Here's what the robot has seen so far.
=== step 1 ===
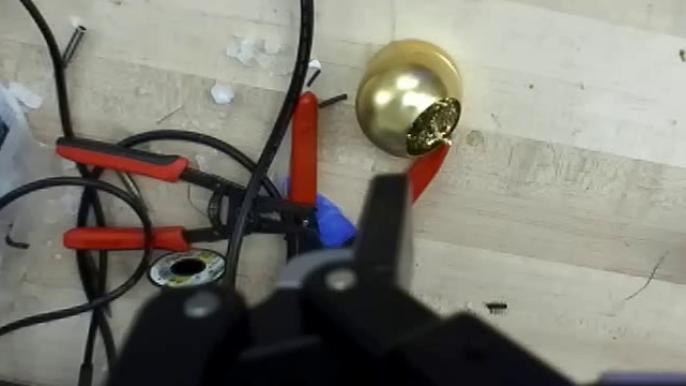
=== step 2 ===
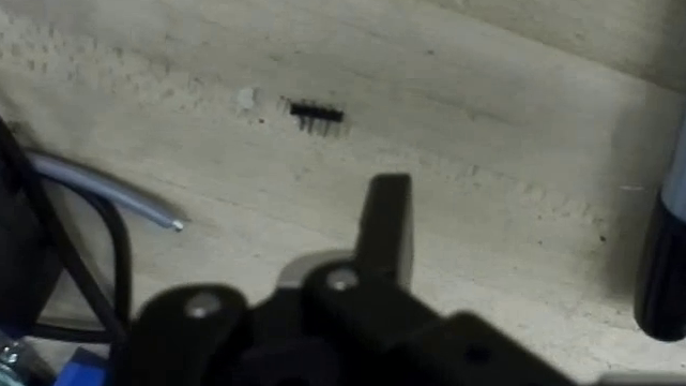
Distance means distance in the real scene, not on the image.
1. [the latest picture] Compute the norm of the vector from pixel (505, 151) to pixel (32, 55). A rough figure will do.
14cm
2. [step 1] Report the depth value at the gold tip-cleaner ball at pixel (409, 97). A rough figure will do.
47cm
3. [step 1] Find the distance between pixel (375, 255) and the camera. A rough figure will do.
13cm
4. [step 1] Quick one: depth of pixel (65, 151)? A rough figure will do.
57cm
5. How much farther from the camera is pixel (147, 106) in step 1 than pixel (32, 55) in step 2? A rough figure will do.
32cm
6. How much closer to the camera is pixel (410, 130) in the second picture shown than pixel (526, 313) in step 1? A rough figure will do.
37cm
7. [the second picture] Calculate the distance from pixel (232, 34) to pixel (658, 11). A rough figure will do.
12cm
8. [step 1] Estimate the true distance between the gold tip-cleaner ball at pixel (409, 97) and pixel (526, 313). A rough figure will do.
22cm
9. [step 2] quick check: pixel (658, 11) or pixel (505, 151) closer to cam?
pixel (658, 11)
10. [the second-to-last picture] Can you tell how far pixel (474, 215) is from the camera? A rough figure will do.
57cm
